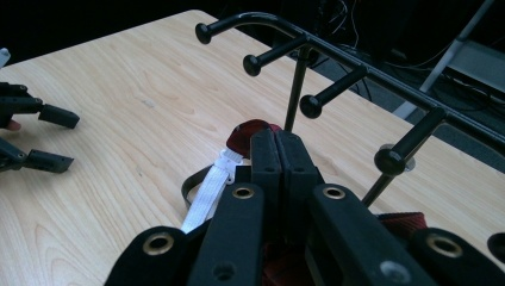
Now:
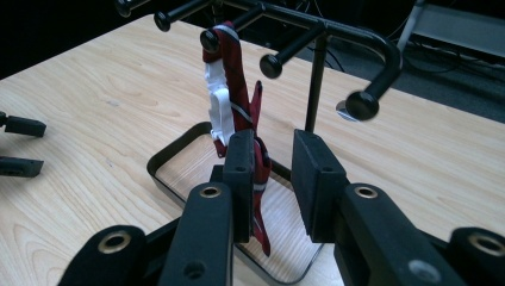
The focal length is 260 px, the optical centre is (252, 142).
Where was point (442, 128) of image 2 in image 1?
[491, 195]
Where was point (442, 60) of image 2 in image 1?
[471, 98]
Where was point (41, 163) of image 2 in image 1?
[71, 161]
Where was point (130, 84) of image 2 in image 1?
[167, 84]
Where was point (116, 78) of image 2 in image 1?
[153, 75]
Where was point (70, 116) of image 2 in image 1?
[103, 110]
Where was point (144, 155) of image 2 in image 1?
[176, 169]
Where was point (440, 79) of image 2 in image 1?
hidden
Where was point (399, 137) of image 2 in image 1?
[444, 198]
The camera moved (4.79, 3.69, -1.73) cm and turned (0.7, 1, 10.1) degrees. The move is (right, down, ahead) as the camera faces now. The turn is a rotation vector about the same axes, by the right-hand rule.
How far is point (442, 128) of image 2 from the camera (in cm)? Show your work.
In image 1: (491, 195)
Lens distortion: small
Without the rotation = (491, 195) rotated by (-0.7, -1, -10.1) degrees = (489, 156)
Shift in x = 489 - 442 = 47 px
Pixels from centre = 489 - 252 = 237 px
Depth = (focal length * move right - pixels from centre * move ahead) / shift = (260 * 4.79 - 237 * (-1.73)) / 47 = (1245.4 - (-410.01)) / 47 = 1655.41 / 47 = 35.2 cm
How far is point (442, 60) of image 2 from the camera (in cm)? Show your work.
In image 1: (471, 98)
Lens distortion: small
Without the rotation = (471, 98) rotated by (-0.7, -1, -10.1) degrees = (452, 65)
Shift in x = 452 - 442 = 10 px
Pixels from centre = 452 - 252 = 200 px
Depth = (focal length * move right - pixels from centre * move ahead) / shift = (260 * 4.79 - 200 * (-1.73)) / 10 = (1245.4 - (-346)) / 10 = 1591.4 / 10 = 159.1 cm
